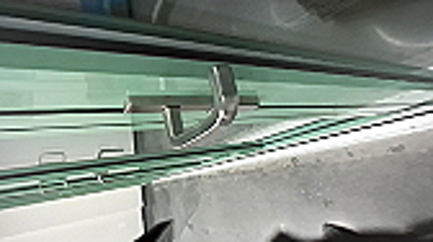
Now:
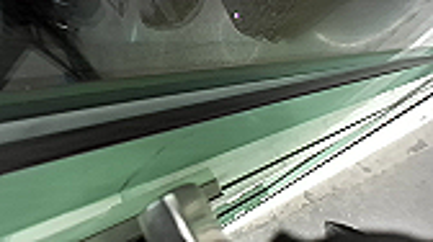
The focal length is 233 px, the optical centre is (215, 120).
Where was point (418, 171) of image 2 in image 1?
[387, 166]
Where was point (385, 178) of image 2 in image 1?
[360, 165]
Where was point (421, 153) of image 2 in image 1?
[397, 154]
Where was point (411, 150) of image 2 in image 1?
[390, 150]
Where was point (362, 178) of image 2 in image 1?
[342, 159]
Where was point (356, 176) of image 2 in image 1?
[339, 156]
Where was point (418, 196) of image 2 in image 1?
[378, 185]
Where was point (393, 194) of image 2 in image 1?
[360, 177]
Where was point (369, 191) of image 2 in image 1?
[344, 170]
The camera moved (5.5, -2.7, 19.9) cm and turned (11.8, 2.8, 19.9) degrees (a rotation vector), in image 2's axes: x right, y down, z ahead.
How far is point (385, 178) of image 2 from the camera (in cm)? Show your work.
Match in image 1: (360, 165)
Lens distortion: small
Corrected for the turn = (360, 165) rotated by (-11.8, -2.8, -19.9) degrees = (365, 162)
Shift in x = 365 - 385 = -20 px
Pixels from centre = 365 - 215 = 150 px
Depth = (focal length * move right - pixels from centre * move ahead) / shift = (233 * 5.5 - 150 * 19.9) / (-20) = (1281.5 - 2985) / (-20) = -1703.5 / (-20) = 85.2 cm
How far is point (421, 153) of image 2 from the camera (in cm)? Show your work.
Match in image 1: (397, 154)
Lens distortion: small
Corrected for the turn = (397, 154) rotated by (-11.8, -2.8, -19.9) degrees = (392, 139)
Shift in x = 392 - 421 = -29 px
Pixels from centre = 392 - 215 = 177 px
Depth = (focal length * move right - pixels from centre * move ahead) / shift = (233 * 5.5 - 177 * 19.9) / (-29) = (1281.5 - 3522.3) / (-29) = -2240.8 / (-29) = 77.3 cm
